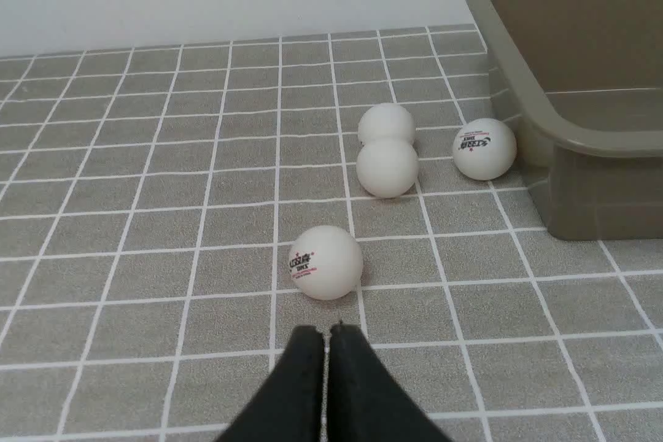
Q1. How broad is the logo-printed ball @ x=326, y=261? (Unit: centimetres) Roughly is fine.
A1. 4

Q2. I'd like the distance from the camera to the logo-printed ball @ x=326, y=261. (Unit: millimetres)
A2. 281

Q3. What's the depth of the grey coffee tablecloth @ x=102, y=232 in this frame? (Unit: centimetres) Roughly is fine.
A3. 34

